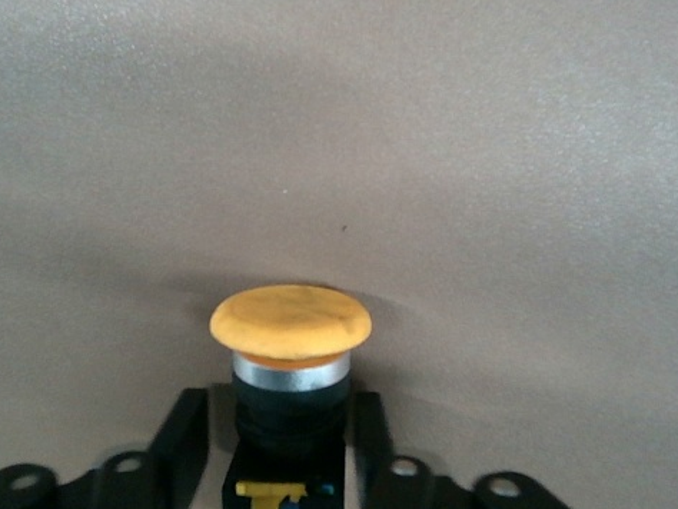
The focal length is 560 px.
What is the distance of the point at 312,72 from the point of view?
0.139 m

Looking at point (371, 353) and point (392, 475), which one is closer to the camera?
point (392, 475)

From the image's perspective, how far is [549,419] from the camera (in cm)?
16.0

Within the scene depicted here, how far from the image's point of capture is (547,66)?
137 millimetres

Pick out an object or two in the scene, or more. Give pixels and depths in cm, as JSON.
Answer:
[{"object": "button", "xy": [289, 320], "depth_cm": 12.6}]

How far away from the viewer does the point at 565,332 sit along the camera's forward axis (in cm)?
15.3

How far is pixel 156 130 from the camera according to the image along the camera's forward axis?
14.4cm

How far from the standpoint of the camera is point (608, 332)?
0.153 meters

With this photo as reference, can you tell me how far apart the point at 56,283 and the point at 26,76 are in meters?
0.057

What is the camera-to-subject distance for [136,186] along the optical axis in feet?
0.483

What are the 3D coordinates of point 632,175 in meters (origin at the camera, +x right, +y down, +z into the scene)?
(0.075, -0.020, 0.143)

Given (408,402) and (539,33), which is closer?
(539,33)

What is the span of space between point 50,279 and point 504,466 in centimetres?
14.1

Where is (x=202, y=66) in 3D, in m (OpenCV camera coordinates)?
(-0.035, -0.048, 0.139)

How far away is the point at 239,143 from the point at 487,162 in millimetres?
64

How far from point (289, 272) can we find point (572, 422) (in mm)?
90

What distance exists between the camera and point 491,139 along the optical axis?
14.2 cm

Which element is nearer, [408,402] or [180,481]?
[180,481]
